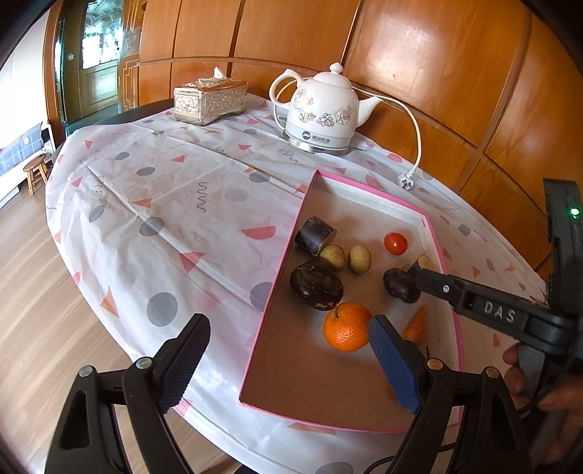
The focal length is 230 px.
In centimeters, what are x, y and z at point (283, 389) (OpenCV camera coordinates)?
(-0.6, 10.9, 13.7)

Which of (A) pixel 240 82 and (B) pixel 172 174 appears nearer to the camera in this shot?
(B) pixel 172 174

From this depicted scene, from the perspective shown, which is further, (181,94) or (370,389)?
(181,94)

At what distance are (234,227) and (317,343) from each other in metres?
0.150

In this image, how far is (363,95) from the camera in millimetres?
467

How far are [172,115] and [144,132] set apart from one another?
13.4cm

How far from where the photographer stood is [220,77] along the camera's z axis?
46.2 cm

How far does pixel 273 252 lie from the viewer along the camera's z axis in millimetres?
231

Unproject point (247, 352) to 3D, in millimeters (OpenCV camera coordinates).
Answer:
(-33, 87, 154)

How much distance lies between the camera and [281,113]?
0.501 metres

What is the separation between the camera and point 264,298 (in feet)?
0.623

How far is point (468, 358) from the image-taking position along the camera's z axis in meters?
0.181

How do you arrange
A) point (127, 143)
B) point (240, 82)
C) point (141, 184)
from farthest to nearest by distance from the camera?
point (240, 82) > point (127, 143) > point (141, 184)

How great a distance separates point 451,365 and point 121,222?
0.388 meters

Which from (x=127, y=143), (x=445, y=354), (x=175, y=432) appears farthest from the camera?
(x=127, y=143)

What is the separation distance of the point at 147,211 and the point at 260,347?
206 millimetres

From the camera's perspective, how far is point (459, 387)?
50 mm

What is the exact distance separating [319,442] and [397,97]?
2.033 ft

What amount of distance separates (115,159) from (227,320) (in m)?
0.381

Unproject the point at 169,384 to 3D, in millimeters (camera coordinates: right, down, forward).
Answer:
(-42, 50, 58)

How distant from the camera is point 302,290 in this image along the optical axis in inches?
6.65

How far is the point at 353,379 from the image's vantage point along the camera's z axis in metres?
0.150

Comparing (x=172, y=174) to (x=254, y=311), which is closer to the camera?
(x=254, y=311)
